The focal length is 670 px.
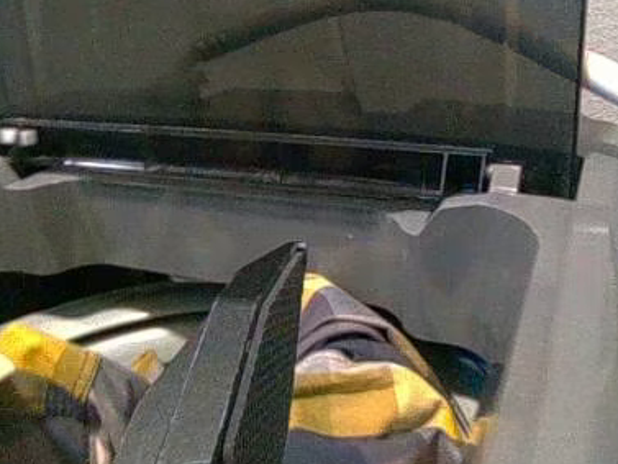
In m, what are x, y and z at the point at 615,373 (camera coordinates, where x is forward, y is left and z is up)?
(0.210, -0.100, -0.046)

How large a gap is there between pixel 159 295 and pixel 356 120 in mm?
233

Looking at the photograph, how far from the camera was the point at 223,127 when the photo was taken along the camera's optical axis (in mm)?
421

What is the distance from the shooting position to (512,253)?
11.94 inches

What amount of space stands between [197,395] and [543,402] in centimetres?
15.0

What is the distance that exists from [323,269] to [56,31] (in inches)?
9.66

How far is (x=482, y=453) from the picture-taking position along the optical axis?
0.195m

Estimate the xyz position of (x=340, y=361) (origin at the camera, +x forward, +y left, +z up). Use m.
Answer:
(0.338, -0.016, -0.064)

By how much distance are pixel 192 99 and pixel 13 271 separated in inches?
7.52

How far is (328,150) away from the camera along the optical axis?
0.380 meters

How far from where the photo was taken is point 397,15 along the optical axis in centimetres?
34.9

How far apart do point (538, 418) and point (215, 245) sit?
282mm

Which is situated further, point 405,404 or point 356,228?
point 356,228

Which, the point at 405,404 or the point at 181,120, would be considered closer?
the point at 405,404

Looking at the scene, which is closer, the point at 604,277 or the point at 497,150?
the point at 604,277

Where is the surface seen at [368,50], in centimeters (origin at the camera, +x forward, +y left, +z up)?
(36.8, -3.3, 10.3)

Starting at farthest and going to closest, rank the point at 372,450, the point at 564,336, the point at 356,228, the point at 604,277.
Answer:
the point at 356,228 > the point at 372,450 > the point at 604,277 > the point at 564,336

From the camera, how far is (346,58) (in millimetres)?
377

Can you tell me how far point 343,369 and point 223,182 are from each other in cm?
14.6

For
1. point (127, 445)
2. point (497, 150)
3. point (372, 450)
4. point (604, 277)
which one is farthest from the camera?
point (497, 150)

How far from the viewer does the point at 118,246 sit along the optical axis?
1.569 feet

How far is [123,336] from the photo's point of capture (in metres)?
0.527

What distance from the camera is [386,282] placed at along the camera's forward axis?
378 millimetres
